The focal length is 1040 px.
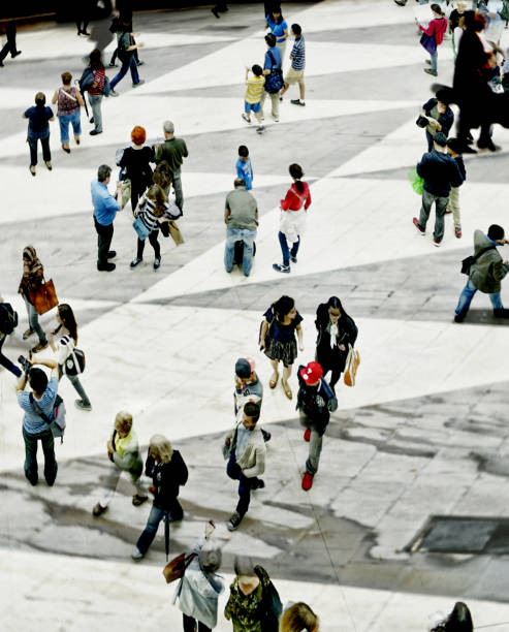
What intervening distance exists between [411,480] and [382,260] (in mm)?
4121

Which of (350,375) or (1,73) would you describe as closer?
(350,375)

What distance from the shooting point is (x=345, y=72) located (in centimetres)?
1853

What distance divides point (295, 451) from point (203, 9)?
17.7 meters

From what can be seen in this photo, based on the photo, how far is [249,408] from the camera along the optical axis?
7516 mm

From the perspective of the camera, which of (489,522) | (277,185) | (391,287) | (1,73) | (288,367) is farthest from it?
(1,73)

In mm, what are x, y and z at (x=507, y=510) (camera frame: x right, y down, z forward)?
(1915, 1473, 7863)

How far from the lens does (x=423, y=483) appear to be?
27.0 ft

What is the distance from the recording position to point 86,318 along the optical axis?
11.1m

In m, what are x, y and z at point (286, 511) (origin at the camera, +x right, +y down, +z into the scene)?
(0.25, 1.52, 8.08)

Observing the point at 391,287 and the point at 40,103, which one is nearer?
the point at 391,287

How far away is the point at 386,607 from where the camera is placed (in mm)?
7090

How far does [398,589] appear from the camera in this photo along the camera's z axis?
7246 mm

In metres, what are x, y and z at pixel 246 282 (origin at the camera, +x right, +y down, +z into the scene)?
(-0.09, -0.38, 11.63)

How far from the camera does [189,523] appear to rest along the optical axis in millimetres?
8039

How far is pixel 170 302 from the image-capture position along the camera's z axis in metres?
11.3

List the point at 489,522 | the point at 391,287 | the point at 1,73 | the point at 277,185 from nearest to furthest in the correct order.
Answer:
the point at 489,522
the point at 391,287
the point at 277,185
the point at 1,73

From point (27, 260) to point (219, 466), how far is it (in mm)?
2921

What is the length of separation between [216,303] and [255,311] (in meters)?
0.50

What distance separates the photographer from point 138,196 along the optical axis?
1283cm

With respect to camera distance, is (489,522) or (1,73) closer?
(489,522)

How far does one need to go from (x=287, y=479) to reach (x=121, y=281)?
165 inches

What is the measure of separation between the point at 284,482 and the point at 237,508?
652 millimetres
